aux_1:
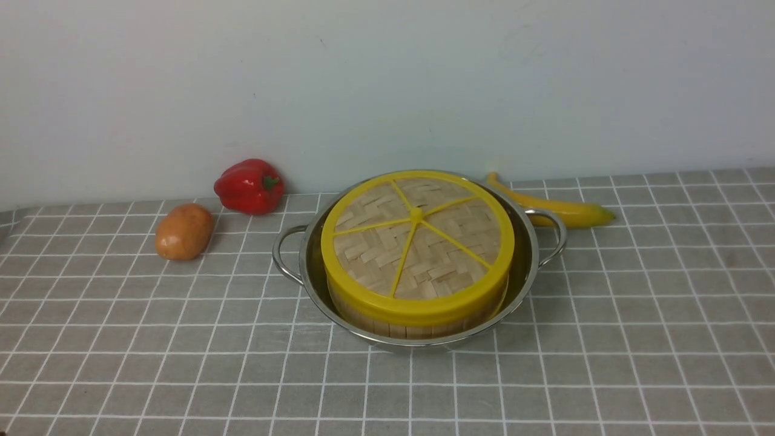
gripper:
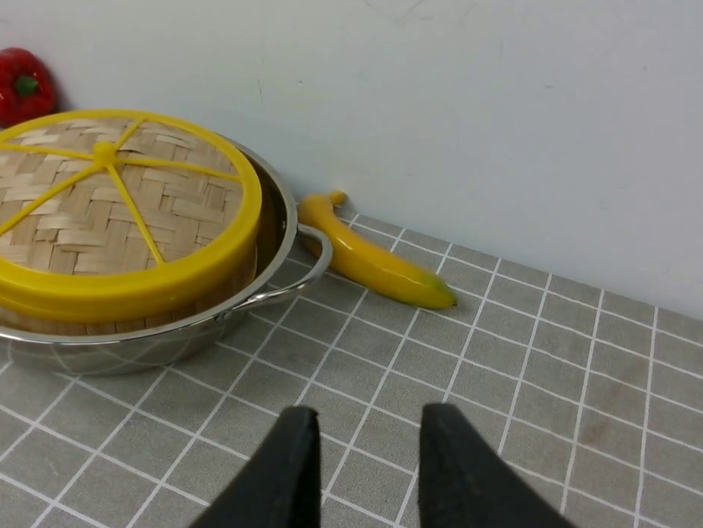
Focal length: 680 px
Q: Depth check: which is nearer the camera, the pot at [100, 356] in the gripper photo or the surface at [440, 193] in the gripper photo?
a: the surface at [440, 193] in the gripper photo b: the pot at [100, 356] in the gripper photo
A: b
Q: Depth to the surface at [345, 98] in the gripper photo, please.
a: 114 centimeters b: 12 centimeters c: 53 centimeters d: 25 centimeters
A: c
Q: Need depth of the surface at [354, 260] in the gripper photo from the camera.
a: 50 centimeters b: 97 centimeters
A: a
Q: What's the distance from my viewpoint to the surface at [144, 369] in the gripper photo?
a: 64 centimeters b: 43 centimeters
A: b
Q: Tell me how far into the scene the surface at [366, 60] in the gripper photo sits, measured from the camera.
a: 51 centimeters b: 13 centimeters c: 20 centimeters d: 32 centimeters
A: a
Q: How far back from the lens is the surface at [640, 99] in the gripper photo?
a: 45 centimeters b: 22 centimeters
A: a
